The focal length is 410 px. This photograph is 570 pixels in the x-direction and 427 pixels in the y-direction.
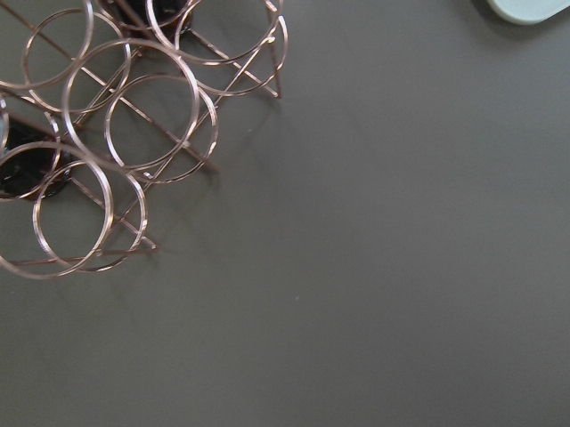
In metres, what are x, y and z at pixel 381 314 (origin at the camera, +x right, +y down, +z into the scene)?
(0.085, 0.087, 0.365)

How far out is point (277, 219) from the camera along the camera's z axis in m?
0.373

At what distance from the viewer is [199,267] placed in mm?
373

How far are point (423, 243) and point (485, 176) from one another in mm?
82

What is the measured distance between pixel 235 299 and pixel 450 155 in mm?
232

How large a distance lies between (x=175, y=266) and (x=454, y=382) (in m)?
0.266

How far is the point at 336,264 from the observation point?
36.9cm

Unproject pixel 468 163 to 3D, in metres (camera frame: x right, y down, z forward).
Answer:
(0.164, -0.047, 0.372)

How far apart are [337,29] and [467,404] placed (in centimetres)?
35.4

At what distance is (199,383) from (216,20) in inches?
13.14

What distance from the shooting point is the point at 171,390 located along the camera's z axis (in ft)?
1.203

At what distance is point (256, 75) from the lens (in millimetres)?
383

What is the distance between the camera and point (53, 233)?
0.379m

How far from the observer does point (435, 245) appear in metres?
0.368

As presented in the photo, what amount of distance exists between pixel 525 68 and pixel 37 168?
0.427 metres

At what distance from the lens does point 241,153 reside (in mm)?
378

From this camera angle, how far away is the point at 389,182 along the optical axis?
0.372 metres

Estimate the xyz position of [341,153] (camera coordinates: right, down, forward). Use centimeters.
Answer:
(5.1, -5.7, 37.5)
